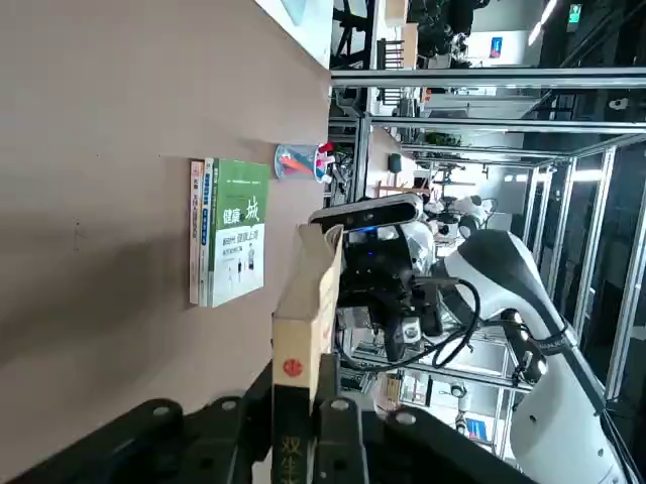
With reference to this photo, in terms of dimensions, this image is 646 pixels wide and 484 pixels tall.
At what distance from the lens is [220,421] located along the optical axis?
0.100m

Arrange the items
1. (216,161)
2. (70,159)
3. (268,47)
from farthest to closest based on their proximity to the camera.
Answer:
(268,47)
(216,161)
(70,159)

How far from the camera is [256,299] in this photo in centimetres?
87.3

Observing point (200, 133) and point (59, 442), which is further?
point (200, 133)

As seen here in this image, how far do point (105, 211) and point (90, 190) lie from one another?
1.28 inches

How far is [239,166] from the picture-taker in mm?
652

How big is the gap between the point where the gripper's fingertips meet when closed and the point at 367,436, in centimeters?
5.8

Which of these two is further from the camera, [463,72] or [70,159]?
[463,72]

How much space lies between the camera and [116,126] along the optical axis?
0.458 m

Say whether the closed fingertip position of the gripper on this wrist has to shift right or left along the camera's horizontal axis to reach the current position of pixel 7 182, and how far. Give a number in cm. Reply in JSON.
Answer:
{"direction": "left", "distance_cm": 27.8}

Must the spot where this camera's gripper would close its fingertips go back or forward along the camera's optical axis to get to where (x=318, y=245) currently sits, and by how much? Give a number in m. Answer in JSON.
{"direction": "back", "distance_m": 0.020}

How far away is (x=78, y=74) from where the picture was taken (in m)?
0.403

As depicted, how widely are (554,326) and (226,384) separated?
0.595 m

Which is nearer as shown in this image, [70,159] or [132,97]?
[70,159]

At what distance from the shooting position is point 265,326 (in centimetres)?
93.8

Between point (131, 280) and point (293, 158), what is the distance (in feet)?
1.549

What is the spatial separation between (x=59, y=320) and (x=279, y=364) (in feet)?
1.359

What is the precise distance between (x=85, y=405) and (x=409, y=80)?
1041 millimetres

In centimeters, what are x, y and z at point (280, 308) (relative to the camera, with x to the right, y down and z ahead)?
(-1.2, 1.6, 10.4)

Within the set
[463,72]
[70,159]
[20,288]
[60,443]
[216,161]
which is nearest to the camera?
[20,288]

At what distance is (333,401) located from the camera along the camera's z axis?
111 millimetres

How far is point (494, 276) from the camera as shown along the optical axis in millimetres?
481

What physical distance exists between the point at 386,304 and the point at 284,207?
2.031 feet

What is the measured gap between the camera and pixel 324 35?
109.8 centimetres

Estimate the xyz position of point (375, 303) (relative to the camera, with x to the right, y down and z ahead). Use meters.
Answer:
(0.051, 0.055, 0.389)

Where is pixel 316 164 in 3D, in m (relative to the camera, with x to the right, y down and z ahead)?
(-0.018, -0.181, 0.856)

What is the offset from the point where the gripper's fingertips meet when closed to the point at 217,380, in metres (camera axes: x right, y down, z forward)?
(-0.197, 0.204, 0.591)
